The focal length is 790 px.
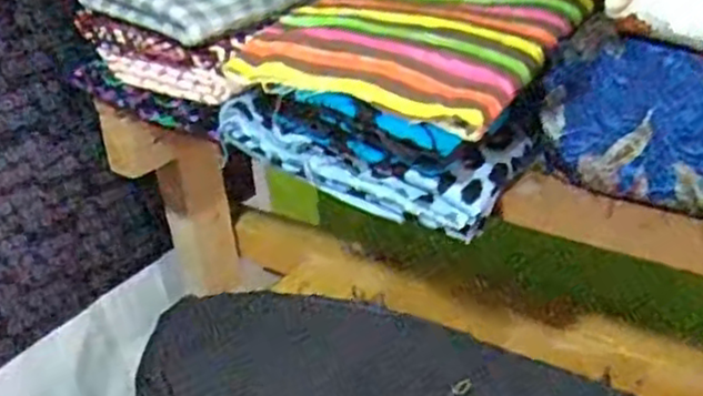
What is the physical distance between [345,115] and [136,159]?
0.28 m

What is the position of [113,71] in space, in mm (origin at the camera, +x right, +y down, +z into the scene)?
(-194, -103, 646)

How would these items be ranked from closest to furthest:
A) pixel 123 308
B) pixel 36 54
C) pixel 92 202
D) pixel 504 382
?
pixel 504 382 < pixel 36 54 < pixel 92 202 < pixel 123 308

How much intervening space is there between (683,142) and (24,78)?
21.64 inches

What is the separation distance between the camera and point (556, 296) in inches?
27.48

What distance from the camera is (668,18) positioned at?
43.2cm

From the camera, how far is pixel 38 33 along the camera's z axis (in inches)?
27.62

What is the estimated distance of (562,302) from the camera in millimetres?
696

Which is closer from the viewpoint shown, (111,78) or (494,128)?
(494,128)

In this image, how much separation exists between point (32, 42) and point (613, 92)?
0.50 meters

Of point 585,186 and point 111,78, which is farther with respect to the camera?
point 111,78

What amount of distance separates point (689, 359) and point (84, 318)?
59.7 centimetres

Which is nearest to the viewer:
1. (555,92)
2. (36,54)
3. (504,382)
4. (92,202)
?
(555,92)

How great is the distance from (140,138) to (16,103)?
12.2cm

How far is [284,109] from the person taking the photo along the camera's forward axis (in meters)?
0.53

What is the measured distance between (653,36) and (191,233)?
0.53 m

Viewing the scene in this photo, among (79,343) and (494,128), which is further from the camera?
(79,343)

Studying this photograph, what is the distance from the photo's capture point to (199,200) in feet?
2.69

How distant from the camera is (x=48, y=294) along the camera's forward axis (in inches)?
30.64

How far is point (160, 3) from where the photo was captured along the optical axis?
1.881 feet

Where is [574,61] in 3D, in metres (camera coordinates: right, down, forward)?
(0.136, -0.083, 0.485)

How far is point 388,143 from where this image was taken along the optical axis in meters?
0.49

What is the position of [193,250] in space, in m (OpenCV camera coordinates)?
(-0.169, 0.056, 0.839)
